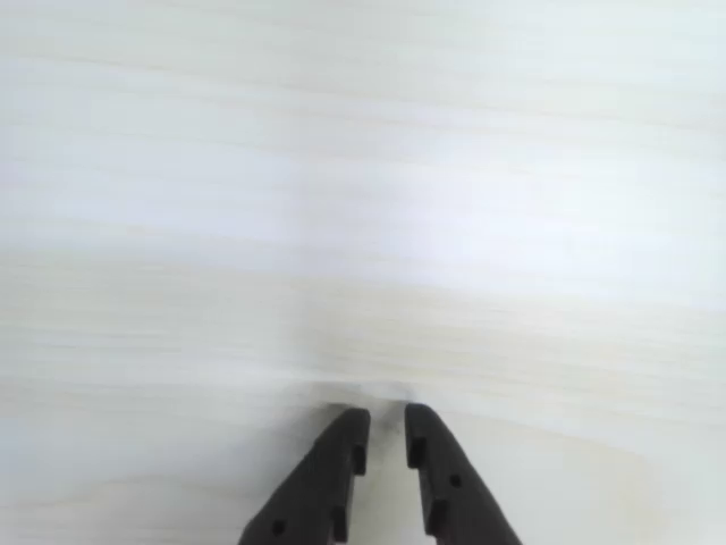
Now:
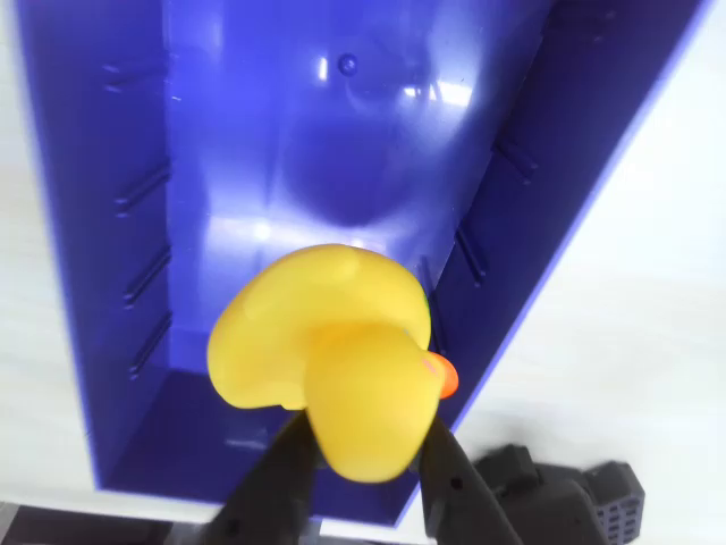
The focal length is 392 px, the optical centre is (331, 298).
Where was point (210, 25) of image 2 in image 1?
out of view
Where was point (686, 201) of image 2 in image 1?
[410, 119]
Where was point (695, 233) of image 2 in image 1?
[441, 160]
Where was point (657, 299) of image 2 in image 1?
[422, 260]
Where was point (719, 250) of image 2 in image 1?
[487, 179]
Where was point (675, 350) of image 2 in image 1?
[482, 336]
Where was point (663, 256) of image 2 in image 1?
[406, 197]
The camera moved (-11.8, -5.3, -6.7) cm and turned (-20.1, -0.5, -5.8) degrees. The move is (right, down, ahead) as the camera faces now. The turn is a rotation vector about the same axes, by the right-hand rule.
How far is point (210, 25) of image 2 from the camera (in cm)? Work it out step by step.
Match in image 1: out of view, so can't triangulate
Depth ≈ 13.8 cm
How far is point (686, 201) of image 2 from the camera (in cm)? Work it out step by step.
Match in image 1: (410, 119)
Lens distortion: small
Corrected for the turn = (410, 119) rotated by (20.1, 0.5, 5.8) degrees = (467, -76)
Parallax in y = -76 - 201 = -277 px
Pixels from centre = -76 - 298 = -374 px
Depth = (focal length × move down - pixels from centre × move ahead) / parallax = (392 × (-5.3) - (-374) × (-6.7)) / (-277) = (-2077.6 - 2505.8) / (-277) = -4583.4 / (-277) = 16.5 cm
